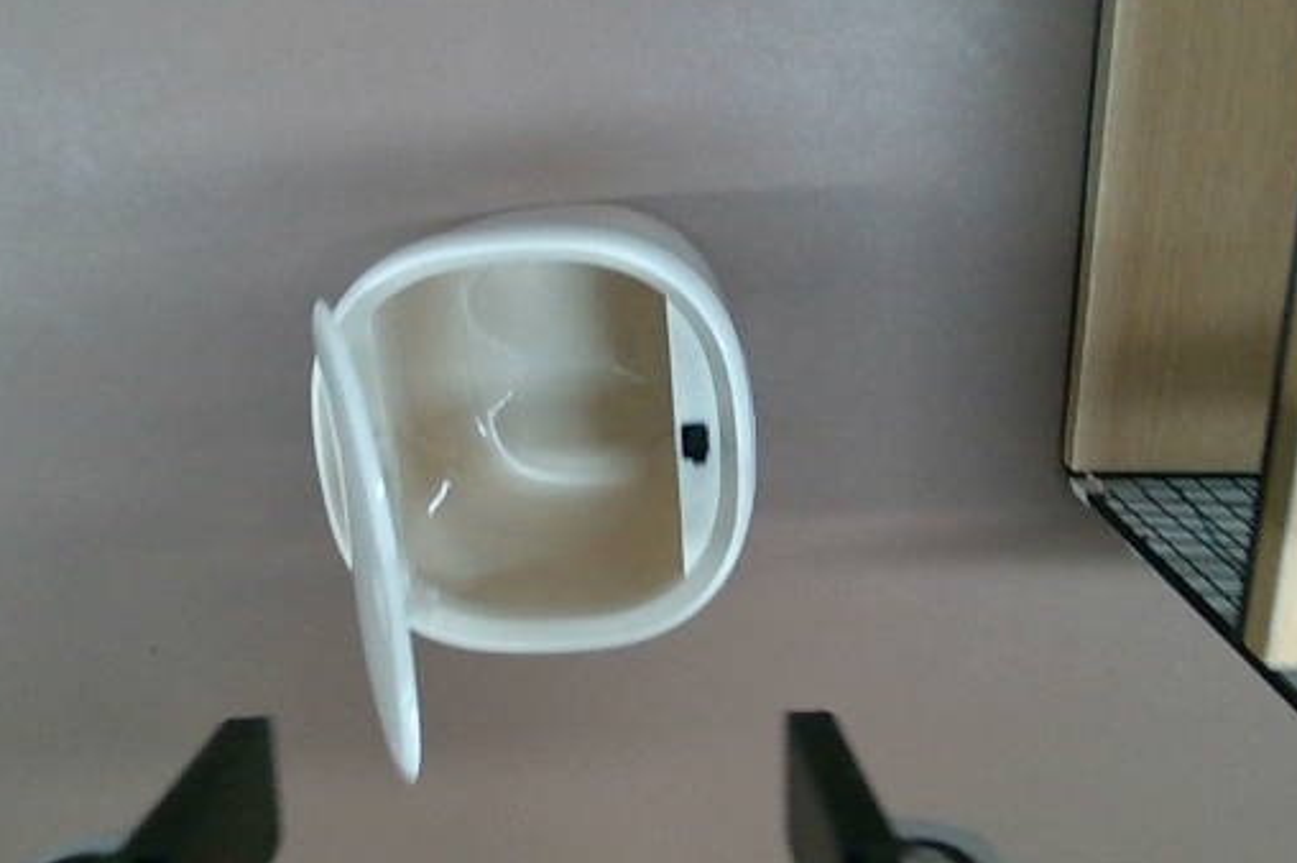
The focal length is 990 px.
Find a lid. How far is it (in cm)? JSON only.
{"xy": [371, 522], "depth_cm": 28.0}
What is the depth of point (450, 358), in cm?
42.1
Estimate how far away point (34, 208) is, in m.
0.428
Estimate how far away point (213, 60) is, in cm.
40.3
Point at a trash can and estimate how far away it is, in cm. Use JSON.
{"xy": [534, 412], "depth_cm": 42.6}
